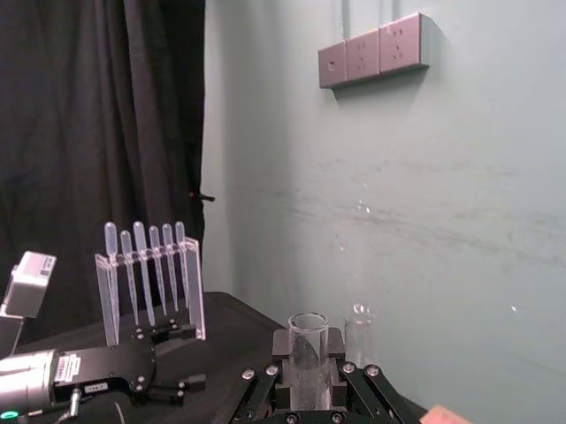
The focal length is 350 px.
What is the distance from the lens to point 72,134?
1.031 m

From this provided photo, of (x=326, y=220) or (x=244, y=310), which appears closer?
(x=244, y=310)

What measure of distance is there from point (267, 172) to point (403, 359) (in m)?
0.666

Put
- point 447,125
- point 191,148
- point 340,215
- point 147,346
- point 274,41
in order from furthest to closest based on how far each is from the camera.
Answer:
point 191,148 → point 274,41 → point 340,215 → point 447,125 → point 147,346

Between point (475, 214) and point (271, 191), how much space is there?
0.637 m

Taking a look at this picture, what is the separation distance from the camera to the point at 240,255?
1356 mm

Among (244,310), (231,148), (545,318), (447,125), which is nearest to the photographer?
(545,318)

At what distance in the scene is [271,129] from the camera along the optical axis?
42.55 inches

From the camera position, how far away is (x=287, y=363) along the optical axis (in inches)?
5.92

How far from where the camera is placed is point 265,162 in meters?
1.133

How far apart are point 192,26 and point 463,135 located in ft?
2.889

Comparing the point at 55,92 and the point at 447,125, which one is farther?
the point at 55,92

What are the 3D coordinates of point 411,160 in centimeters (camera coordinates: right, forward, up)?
(26.0, 72.2, 11.9)

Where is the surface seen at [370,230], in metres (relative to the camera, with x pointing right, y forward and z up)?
(0.202, 0.833, -0.032)

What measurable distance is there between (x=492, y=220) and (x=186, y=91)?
94.0cm

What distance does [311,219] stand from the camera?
0.994 metres

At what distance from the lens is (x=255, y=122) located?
1145 millimetres

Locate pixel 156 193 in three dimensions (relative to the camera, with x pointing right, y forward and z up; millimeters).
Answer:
(-342, 918, 63)

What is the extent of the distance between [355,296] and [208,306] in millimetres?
375

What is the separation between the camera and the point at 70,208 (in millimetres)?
1080

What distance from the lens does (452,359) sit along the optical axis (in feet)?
2.334

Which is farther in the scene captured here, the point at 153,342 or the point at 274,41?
the point at 274,41

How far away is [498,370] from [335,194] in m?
0.509
